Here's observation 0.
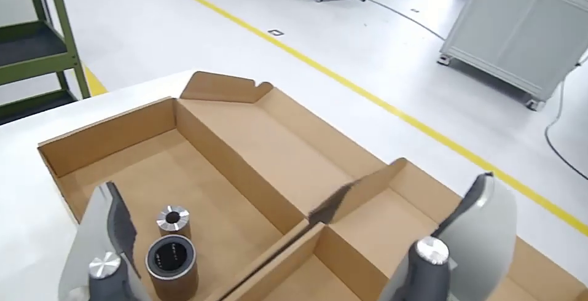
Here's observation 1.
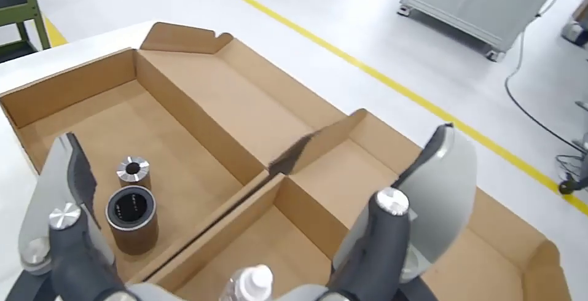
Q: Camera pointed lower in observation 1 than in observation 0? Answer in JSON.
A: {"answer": "yes"}
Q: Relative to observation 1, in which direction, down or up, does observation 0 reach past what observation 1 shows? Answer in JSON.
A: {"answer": "up"}
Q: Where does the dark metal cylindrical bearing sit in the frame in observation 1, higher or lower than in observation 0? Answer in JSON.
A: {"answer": "higher"}
